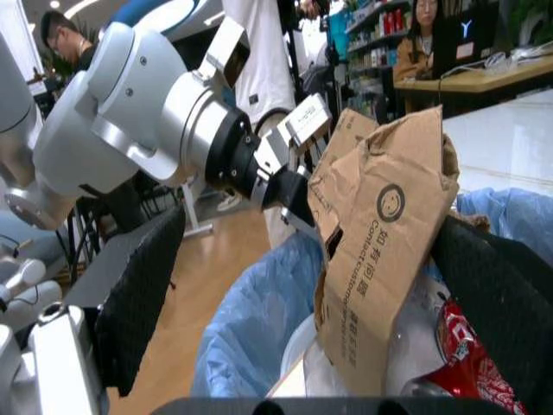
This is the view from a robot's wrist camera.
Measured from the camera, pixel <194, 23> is 5.184 m away.
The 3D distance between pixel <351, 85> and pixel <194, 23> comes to 3.115 m.
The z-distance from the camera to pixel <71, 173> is 0.360 m.
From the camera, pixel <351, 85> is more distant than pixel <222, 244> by 1.499 m.
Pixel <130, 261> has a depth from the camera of 0.081 m.
